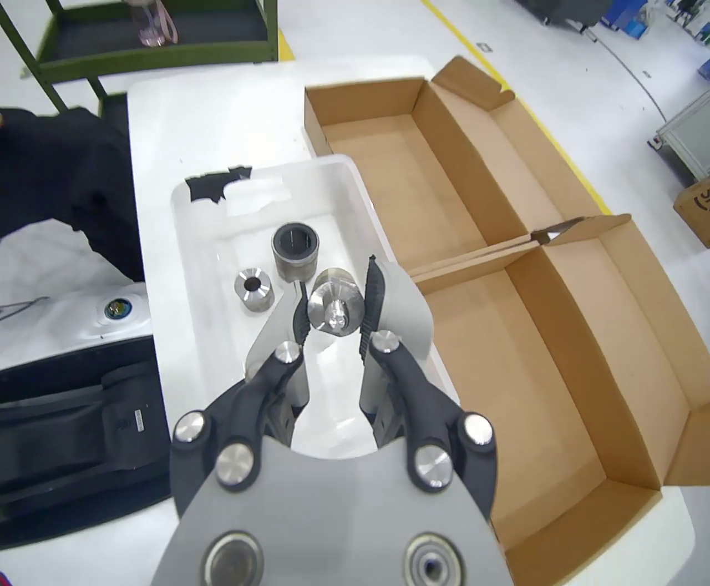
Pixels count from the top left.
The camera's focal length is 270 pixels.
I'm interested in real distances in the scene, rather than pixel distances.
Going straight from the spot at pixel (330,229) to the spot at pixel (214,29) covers 90.9 centimeters.
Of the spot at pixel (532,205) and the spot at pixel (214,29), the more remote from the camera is the spot at pixel (214,29).
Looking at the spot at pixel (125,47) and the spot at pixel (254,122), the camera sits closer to the spot at pixel (254,122).
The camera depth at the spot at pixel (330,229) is 37.5 centimeters.
